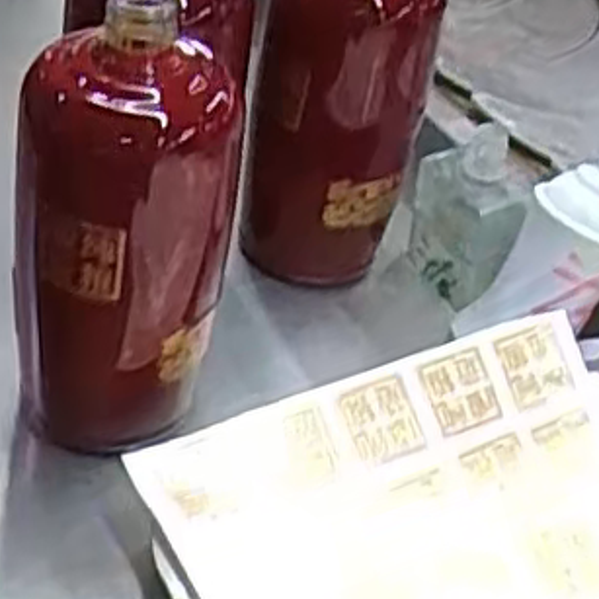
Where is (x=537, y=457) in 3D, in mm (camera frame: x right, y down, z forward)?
(100, 66, 505)

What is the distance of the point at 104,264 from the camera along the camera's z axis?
422mm

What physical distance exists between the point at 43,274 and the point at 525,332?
221 mm

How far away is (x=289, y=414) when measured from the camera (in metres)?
0.481

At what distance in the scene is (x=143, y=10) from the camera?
0.403 m

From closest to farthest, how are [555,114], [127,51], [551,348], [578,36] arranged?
[127,51] < [551,348] < [555,114] < [578,36]

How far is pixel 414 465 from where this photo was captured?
487 mm

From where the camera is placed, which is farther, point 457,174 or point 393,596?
point 457,174

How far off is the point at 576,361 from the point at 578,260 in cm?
4.6

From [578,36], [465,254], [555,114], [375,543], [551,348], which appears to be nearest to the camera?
[375,543]

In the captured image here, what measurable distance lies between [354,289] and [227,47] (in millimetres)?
153

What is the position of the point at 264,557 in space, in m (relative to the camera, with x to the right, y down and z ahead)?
(-0.013, 0.094, 0.438)

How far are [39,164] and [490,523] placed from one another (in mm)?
226

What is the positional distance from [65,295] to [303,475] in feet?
0.389

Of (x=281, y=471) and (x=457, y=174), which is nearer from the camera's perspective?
(x=281, y=471)

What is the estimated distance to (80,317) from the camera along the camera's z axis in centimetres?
43.7

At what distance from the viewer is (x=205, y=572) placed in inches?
16.70

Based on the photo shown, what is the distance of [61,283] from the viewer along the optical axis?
0.432m

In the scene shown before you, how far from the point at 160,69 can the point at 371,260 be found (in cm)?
23.2

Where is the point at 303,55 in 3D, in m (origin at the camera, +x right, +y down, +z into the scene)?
(0.002, -0.114, 0.541)

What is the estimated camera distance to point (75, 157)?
0.411m

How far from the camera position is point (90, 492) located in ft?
1.587

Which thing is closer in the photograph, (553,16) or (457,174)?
(457,174)
